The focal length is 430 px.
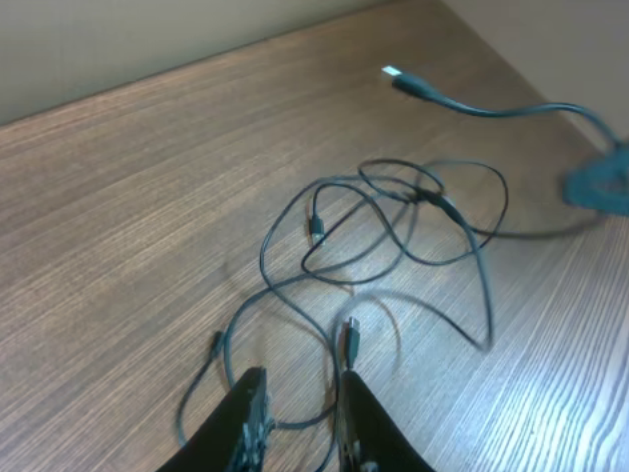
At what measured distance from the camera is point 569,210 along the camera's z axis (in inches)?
27.09

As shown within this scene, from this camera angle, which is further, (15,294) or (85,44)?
(85,44)

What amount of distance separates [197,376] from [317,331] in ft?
0.38

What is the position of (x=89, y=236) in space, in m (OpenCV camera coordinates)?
(-0.189, 0.001, 0.358)

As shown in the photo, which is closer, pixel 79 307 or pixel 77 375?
pixel 77 375

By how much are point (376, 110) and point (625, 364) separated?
0.47 metres

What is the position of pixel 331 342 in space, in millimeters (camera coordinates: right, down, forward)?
(15, 99, 404)

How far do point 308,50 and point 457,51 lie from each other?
33.9 centimetres

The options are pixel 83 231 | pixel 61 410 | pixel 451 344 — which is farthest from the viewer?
pixel 451 344

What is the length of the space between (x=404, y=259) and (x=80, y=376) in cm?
33.6

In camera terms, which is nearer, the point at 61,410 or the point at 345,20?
the point at 61,410

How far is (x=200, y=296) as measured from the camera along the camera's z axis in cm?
37.3

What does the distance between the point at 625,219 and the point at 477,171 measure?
0.33 m

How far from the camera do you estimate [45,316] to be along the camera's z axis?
0.32 meters

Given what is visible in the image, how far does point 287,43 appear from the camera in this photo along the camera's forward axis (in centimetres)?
59.7

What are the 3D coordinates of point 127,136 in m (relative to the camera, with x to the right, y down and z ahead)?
(-0.184, -0.097, 0.419)

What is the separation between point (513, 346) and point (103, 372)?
1.400ft

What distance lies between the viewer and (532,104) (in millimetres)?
815

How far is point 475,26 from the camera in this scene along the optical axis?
869 mm

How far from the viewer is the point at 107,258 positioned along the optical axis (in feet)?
1.17

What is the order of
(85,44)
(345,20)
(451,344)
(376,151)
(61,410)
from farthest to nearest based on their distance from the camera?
1. (345,20)
2. (376,151)
3. (451,344)
4. (85,44)
5. (61,410)

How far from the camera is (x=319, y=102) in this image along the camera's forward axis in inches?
22.16

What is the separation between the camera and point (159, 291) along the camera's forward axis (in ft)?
1.18
